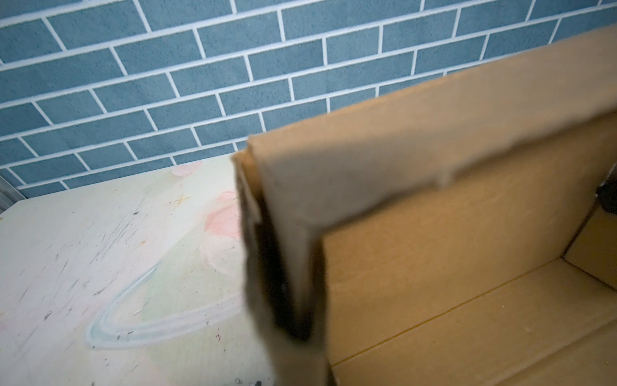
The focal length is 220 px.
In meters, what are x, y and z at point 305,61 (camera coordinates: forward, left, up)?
(0.388, 0.006, 0.202)

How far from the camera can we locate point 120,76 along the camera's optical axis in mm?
357

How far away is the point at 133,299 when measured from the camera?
194 mm

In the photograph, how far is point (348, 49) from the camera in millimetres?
390

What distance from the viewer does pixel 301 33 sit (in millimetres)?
368

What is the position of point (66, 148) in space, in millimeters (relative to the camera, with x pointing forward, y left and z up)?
(397, 437, 75)

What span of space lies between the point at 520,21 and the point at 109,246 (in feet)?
2.291

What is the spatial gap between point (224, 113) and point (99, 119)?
0.683 feet

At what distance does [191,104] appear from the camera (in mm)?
394

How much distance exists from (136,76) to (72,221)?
22.8 cm

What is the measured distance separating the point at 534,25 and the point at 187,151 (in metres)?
0.654

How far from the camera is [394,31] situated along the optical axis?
0.387 meters

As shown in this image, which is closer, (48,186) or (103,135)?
(103,135)

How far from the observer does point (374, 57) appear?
1.319ft

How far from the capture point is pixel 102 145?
15.95 inches

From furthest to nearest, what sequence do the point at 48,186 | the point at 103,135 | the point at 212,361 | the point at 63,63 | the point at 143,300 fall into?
the point at 48,186 > the point at 103,135 > the point at 63,63 > the point at 143,300 > the point at 212,361

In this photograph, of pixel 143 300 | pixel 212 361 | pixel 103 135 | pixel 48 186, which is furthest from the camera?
pixel 48 186

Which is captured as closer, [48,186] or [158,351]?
[158,351]

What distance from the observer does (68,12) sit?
31.2 centimetres

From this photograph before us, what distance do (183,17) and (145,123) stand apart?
0.572 feet

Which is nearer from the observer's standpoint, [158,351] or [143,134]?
[158,351]

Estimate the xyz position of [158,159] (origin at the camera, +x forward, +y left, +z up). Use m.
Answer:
(0.434, 0.295, 0.060)

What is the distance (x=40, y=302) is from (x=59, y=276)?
0.030 meters
